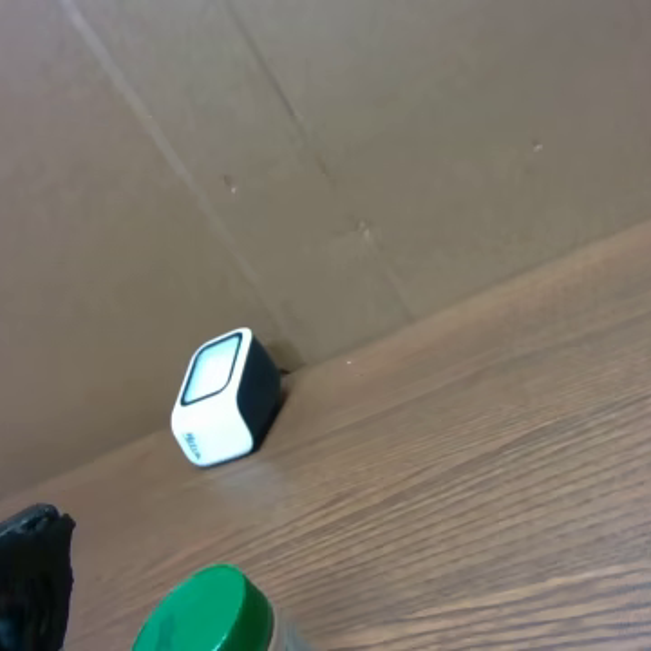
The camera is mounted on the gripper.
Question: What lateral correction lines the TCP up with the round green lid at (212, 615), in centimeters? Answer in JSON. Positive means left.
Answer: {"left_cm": 7.8}

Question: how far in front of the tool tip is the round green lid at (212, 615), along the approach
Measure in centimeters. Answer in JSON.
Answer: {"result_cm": 11.9}

